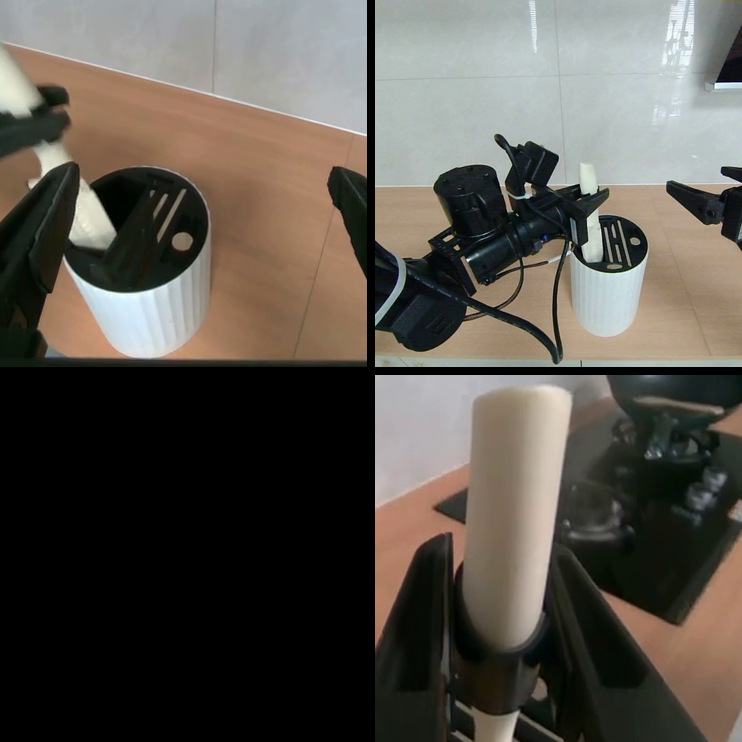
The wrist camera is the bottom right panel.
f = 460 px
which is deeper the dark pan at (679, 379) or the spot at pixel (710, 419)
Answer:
The dark pan at (679, 379).
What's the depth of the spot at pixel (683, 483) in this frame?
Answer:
0.836 m.
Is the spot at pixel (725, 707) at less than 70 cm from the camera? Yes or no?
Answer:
Yes.
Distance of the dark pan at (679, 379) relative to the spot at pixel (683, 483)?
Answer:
0.309 m.
